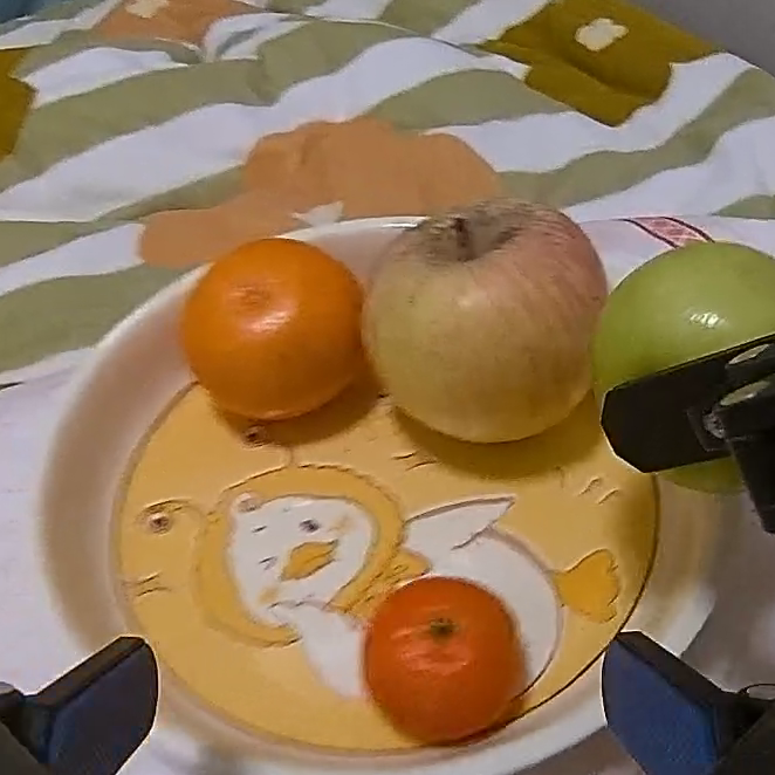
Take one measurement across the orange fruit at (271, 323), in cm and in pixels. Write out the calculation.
Physical size ≈ 5.7 cm
Endpoints: (268, 239), (275, 419)
Size in pixels = √((275 − 268)² + (419 − 239)²) = 180 px
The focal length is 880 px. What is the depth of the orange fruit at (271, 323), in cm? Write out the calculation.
Distance from the camera = focal length × physical size / size in pixels = 880 × 5.7 / 180 = 27.9 cm
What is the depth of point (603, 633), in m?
0.222
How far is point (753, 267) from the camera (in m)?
0.165
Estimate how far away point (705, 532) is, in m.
0.211
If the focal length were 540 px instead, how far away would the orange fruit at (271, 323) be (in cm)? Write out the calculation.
Distance from the camera = focal length × physical size / size in pixels = 540 × 5.7 / 180 = 17.1 cm
